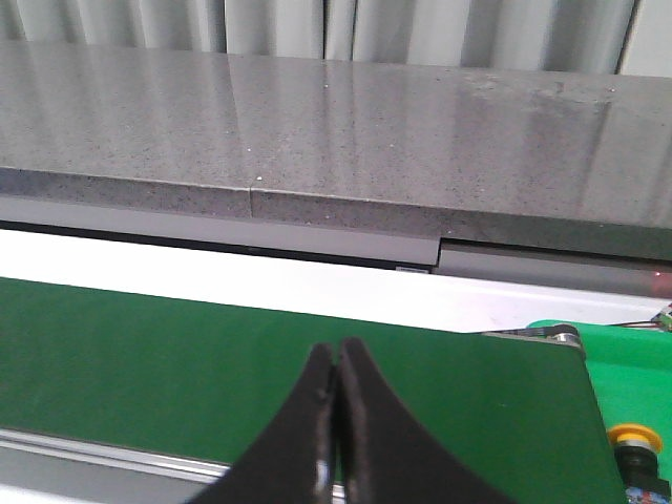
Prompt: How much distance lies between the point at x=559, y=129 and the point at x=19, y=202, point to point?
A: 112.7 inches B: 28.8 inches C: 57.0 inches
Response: B

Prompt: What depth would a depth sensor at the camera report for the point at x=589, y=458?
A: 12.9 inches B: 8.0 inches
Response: A

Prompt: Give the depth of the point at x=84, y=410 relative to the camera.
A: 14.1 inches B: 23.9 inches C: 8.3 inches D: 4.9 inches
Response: A

